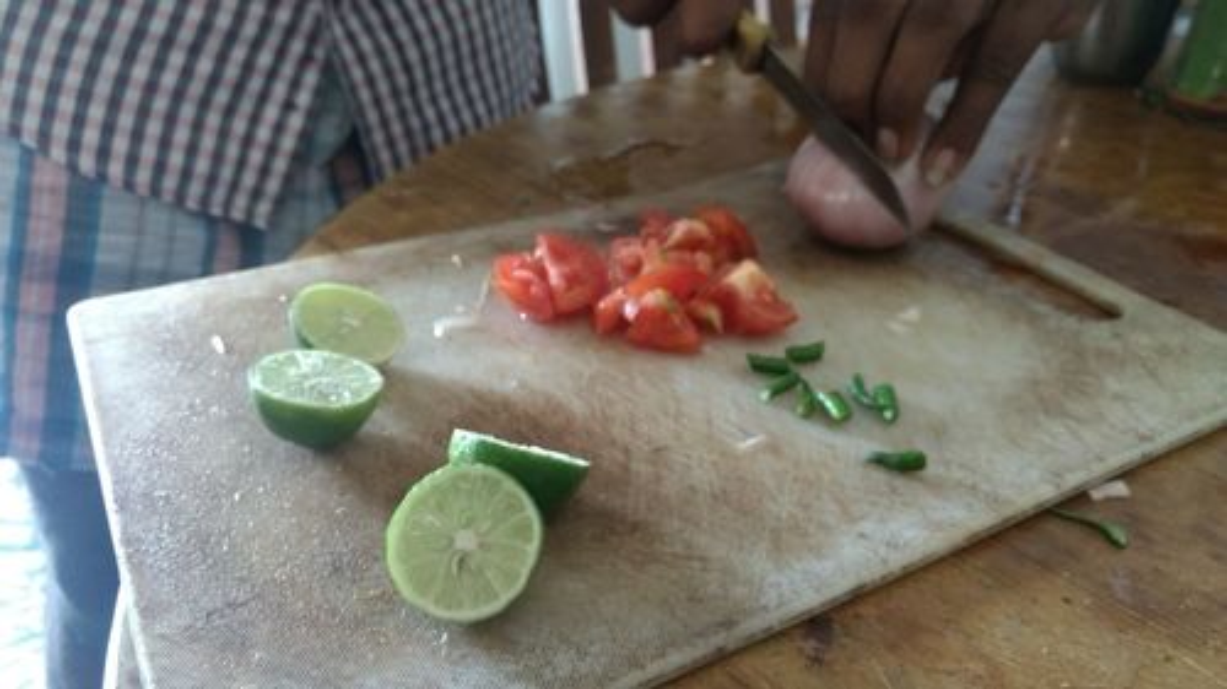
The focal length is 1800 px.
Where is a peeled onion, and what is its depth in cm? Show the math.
Position in the image: (855, 199)
Opposite edges: (786, 182), (931, 216)
Apparent span = √((931 - 786)² + (216 - 182)²) = 149 px
True span ≈ 5.8 cm
Depth = focal length × true span / apparent span = 1800 × 5.8 / 149 = 70.1 cm
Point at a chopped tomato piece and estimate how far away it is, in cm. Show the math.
Position in the image: (749, 300)
Opposite edges: (715, 278), (786, 327)
Apparent span = √((786 - 715)² + (327 - 278)²) = 86 px
True span ≈ 3.1 cm
Depth = focal length × true span / apparent span = 1800 × 3.1 / 86 = 64.9 cm
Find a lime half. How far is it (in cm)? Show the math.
Position in the image: (462, 543)
Opposite edges: (415, 606), (511, 479)
Apparent span = √((511 - 415)² + (606 - 479)²) = 159 px
True span ≈ 4.6 cm
Depth = focal length × true span / apparent span = 1800 × 4.6 / 159 = 52.1 cm
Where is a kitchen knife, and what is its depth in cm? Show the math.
Position in the image: (815, 114)
Opposite edges: (737, 20), (909, 226)
Apparent span = √((909 - 737)² + (226 - 20)²) = 268 px
True span ≈ 10.2 cm
Depth = focal length × true span / apparent span = 1800 × 10.2 / 268 = 68.5 cm
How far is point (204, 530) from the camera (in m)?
0.544
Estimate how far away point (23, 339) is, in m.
0.712
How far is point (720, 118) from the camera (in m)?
0.841
